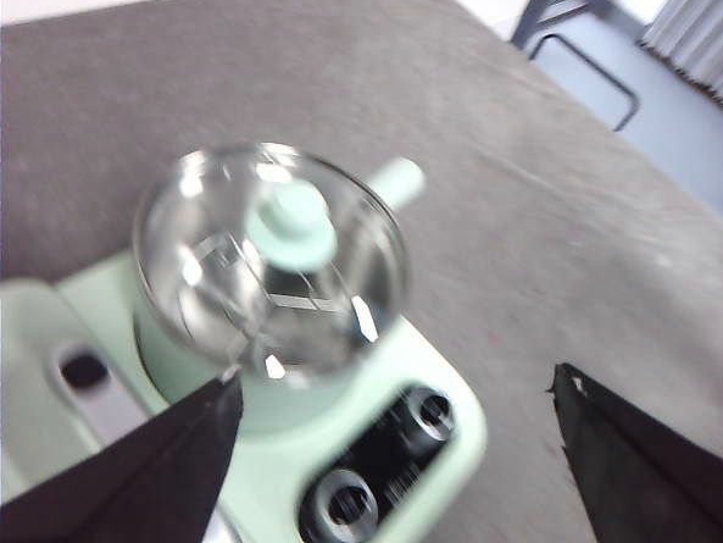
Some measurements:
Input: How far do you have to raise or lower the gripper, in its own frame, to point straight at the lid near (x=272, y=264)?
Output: down: 1.9 inches
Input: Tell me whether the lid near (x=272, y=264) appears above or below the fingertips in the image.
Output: above
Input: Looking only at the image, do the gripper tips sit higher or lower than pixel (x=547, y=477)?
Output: higher
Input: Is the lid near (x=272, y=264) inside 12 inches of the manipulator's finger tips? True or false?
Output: true
